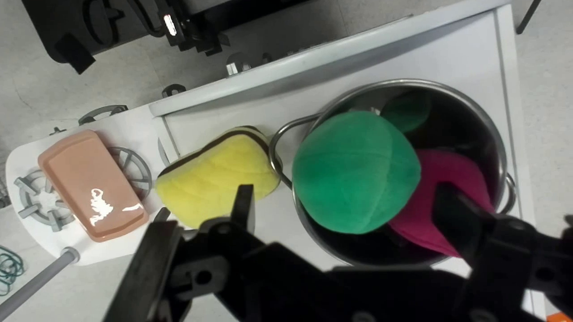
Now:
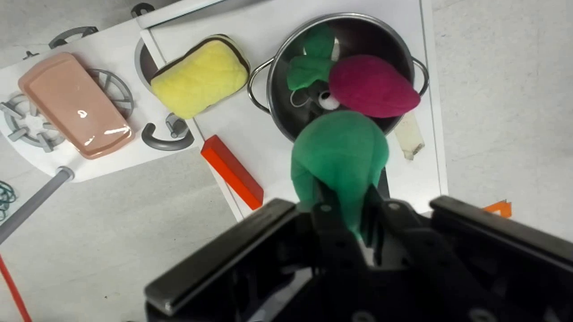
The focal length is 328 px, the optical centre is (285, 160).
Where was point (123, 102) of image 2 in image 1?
[141, 182]
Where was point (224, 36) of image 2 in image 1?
[253, 129]
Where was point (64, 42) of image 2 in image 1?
[92, 119]
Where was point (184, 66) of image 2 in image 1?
[198, 164]
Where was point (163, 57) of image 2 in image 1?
[176, 149]
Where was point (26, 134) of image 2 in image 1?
[37, 211]
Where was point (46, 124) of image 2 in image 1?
[58, 201]
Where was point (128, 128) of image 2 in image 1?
[142, 209]
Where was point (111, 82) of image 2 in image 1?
[131, 161]
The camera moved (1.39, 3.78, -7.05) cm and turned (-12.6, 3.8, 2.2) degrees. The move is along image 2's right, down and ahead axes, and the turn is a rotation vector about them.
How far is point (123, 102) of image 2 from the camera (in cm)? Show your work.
Same point in image 1: (141, 182)
Lens distortion: small
Corrected for the turn = (141, 182) rotated by (12.6, -3.8, -2.2) degrees = (113, 115)
Disparity in y = 115 - 102 = 13 px
Pixels from centre = 115 - 160 = -45 px
Depth = (focal length * move down - pixels from centre * move ahead) / disparity = (328 * 3.78 - (-45) * (-7.05)) / 13 = (1239.84 - 317.25) / 13 = 922.59 / 13 = 71.0 cm
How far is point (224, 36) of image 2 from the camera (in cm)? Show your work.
Same point in image 1: (253, 129)
Lens distortion: small
Corrected for the turn = (253, 129) rotated by (12.6, -3.8, -2.2) degrees = (226, 55)
Disparity in y = 55 - 36 = 19 px
Pixels from centre = 55 - 160 = -105 px
Depth = (focal length * move down - pixels from centre * move ahead) / disparity = (328 * 3.78 - (-105) * (-7.05)) / 19 = (1239.84 - 740.25) / 19 = 499.59 / 19 = 26.3 cm
